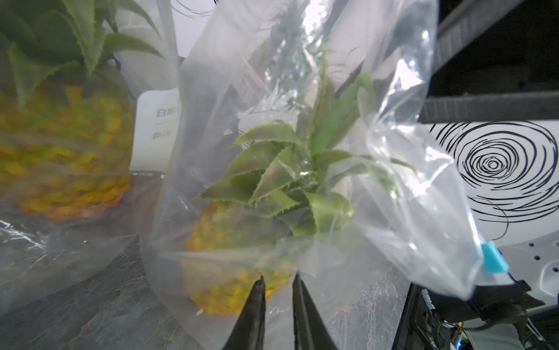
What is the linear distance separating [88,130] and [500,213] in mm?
841

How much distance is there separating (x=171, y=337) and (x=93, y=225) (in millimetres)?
123

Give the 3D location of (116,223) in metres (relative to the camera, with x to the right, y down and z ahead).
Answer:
(-0.165, 0.045, 0.200)

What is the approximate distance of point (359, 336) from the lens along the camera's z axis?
272mm

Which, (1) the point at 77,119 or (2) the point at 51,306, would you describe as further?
(2) the point at 51,306

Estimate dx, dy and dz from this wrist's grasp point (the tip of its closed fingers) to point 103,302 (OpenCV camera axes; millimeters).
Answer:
(-145, 47, 67)

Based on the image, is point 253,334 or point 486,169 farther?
point 486,169

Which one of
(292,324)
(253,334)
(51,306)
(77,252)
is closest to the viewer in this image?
(253,334)

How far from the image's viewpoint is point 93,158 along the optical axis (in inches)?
5.62

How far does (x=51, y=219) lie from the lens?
0.541ft

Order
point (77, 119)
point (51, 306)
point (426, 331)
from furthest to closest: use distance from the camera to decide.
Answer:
point (426, 331), point (51, 306), point (77, 119)

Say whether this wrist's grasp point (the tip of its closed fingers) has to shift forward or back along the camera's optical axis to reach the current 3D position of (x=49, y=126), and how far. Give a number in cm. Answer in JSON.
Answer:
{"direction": "forward", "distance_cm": 2.0}

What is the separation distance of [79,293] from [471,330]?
2.055ft

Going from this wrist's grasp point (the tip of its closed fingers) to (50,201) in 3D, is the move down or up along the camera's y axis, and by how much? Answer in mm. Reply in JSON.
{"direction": "up", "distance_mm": 34}

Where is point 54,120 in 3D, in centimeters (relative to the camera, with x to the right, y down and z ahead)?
(-13.2, -3.1, 11.5)

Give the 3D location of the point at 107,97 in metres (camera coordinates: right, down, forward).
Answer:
(-0.113, -0.049, 0.130)

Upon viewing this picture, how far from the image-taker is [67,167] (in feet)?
0.441

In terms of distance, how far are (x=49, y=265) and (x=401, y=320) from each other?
462mm

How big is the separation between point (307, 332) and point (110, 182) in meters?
0.192

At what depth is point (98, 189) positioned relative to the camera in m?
0.164

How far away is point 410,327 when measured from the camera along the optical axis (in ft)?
1.091

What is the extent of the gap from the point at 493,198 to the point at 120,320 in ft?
2.660

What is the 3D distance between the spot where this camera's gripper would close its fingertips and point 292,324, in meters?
0.183

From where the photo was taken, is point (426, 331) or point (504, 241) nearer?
point (426, 331)

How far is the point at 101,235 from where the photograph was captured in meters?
0.187

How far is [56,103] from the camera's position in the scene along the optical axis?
111mm

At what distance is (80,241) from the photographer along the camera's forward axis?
0.580ft
